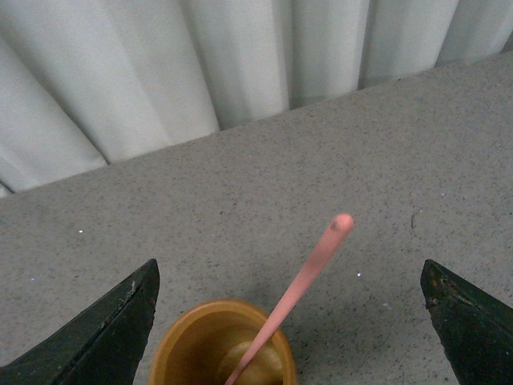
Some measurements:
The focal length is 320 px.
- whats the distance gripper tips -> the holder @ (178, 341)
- 0.128 meters
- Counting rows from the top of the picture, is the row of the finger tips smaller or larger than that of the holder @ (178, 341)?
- smaller
